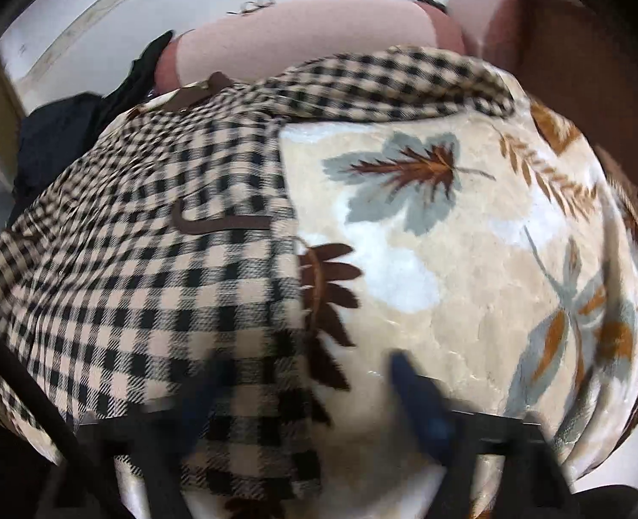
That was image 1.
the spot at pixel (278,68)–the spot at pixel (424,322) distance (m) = 0.63
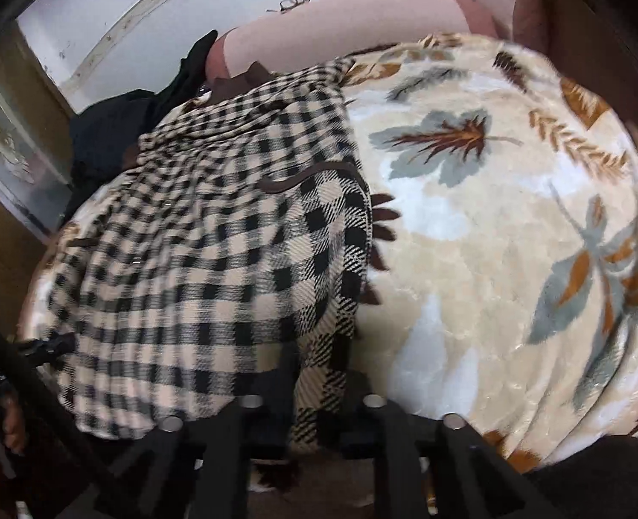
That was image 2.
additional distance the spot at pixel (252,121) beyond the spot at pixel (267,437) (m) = 0.26
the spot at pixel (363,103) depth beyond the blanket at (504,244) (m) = 0.16
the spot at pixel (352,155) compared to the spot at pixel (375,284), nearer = spot at pixel (375,284)
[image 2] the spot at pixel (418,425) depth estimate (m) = 0.07
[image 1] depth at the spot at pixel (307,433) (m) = 0.10
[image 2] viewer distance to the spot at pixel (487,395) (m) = 0.09
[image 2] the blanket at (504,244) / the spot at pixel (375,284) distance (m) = 0.09
